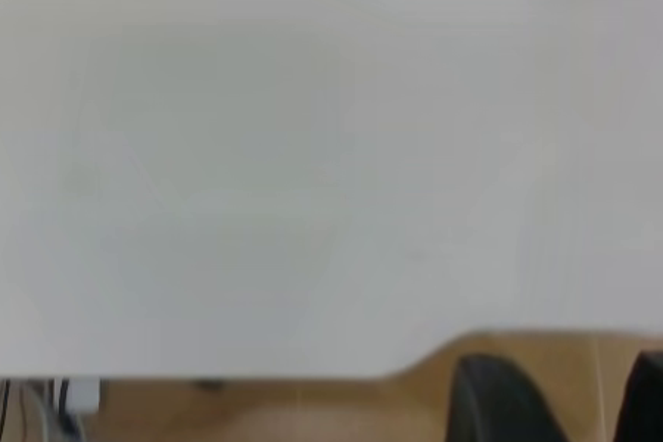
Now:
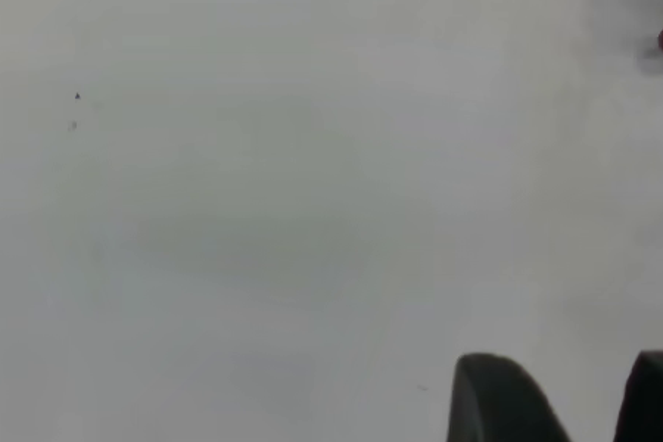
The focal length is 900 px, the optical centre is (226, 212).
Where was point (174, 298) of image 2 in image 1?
[155, 168]
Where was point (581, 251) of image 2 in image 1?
[583, 96]
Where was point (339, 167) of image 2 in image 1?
[326, 13]
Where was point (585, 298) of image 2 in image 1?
[585, 147]
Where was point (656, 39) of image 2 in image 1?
out of view
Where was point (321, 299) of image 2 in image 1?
[310, 163]
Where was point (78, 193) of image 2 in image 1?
[45, 56]
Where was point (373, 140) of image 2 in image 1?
out of view
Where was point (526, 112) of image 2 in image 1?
out of view
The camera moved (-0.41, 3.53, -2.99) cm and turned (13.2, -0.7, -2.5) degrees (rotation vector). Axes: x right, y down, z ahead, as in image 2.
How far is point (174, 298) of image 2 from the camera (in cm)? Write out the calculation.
Match in image 1: (155, 168)
Lens distortion: small
Corrected for the turn = (155, 168) rotated by (-13.2, 0.7, 2.5) degrees = (163, 374)
Parallax in y = 374 - 298 = 76 px
Pixels from centre = 374 - 212 = 162 px
Depth = (focal length * move down - pixels from centre * move ahead) / parallax = (900 * 3.53 - 162 * (-2.99)) / 76 = (3177 - (-484.38)) / 76 = 3661.38 / 76 = 48.2 cm
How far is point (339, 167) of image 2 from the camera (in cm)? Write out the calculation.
Match in image 1: (326, 13)
Lens distortion: small
Corrected for the turn = (326, 13) rotated by (-13.2, 0.7, 2.5) degrees = (339, 228)
Parallax in y = 228 - 167 = 61 px
Pixels from centre = 228 - 212 = 16 px
Depth = (focal length * move down - pixels from centre * move ahead) / parallax = (900 * 3.53 - 16 * (-2.99)) / 61 = (3177 - (-47.84)) / 61 = 3224.84 / 61 = 52.9 cm
